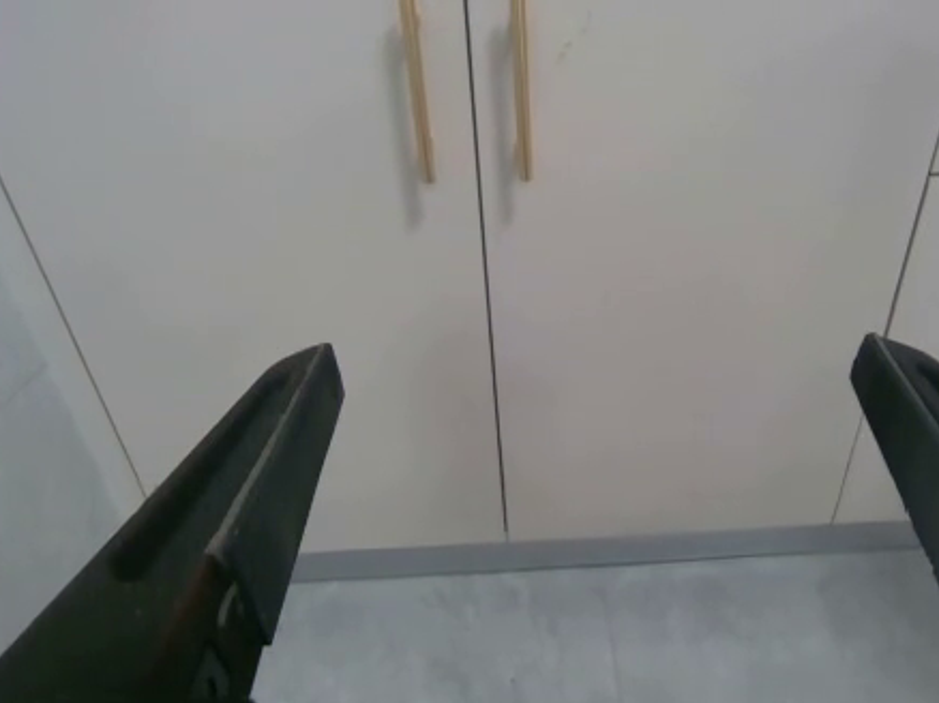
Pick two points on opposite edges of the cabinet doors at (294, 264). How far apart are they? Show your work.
True size ~ 38.9 cm
Edges: (49, 283), (481, 250)
Apparent size = sqrt((481 - 49)**2 + (283 - 250)**2) = 433 px
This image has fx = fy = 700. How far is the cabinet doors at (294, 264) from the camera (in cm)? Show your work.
Depth = focal length * true size / apparent size = 700 * 38.9 / 433 = 62.9 cm
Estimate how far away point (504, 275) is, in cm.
65.9
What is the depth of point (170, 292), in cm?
63.9
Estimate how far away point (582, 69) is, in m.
0.556
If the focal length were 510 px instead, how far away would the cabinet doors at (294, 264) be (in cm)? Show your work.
Depth = focal length * true size / apparent size = 510 * 38.9 / 433 = 45.8 cm
